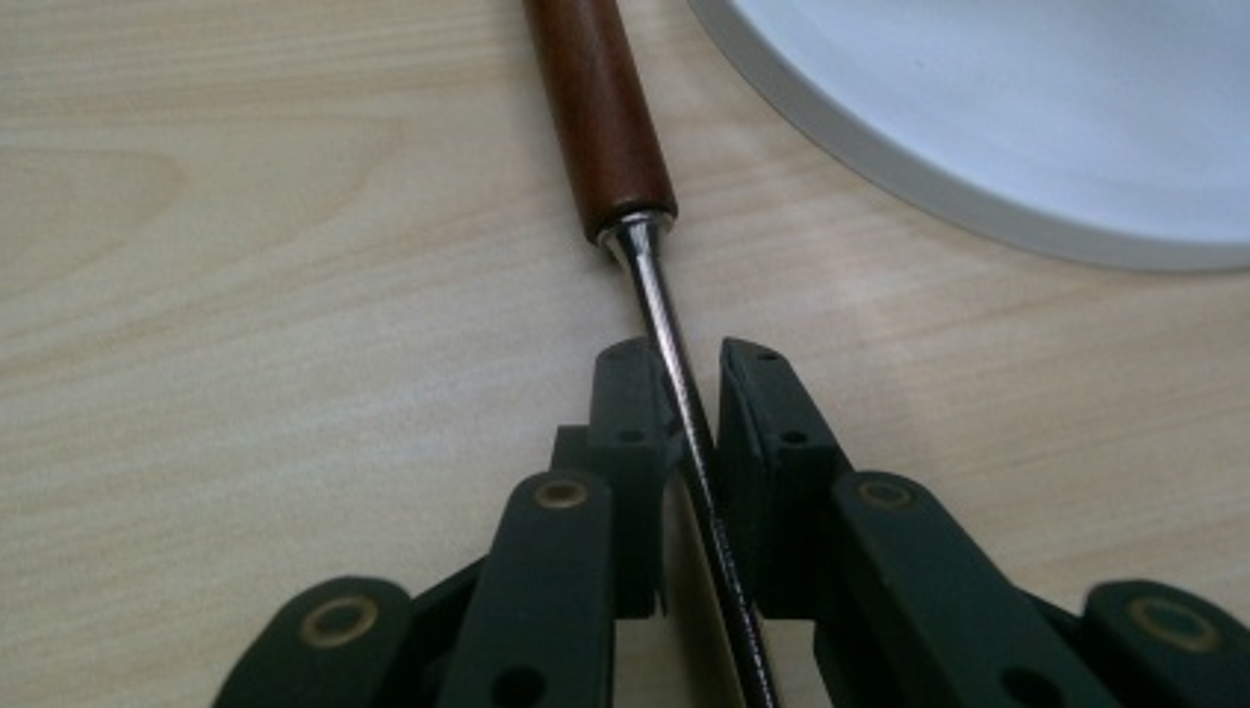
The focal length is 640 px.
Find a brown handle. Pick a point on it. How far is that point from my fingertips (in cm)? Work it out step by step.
Where the fingertips would meet: at (685, 390), depth ~ 11.2 cm
Brown handle: at (608, 143), depth ~ 10.5 cm
Ahead = object depth - fingertip depth = 10.5 - 11.2 = -0.7 cm
Right of the fingertips ~ -1.3 cm
Down from the fingertips ~ -4.1 cm
Straight-line distance = sqrt(ahead**2 + right**2 + down**2) = sqrt((-0.7)**2 + (-1.3)**2 + (-4.1)**2) = 4.4 cm
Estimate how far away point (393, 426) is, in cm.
11.6
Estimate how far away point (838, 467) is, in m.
0.075
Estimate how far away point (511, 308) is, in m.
0.122
